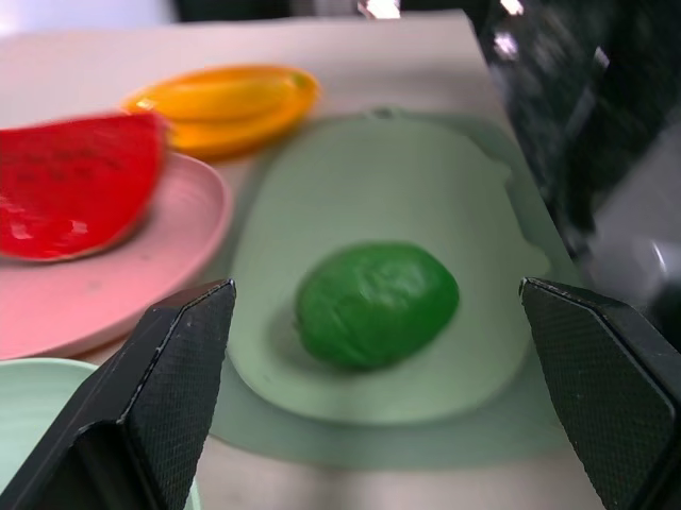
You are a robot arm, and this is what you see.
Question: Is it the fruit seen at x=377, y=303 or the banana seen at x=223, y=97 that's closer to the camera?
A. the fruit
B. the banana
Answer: A

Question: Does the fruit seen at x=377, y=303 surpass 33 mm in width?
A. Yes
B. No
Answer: A

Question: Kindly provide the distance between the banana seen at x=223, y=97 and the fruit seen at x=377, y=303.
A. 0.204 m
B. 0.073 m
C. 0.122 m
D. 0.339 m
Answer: D

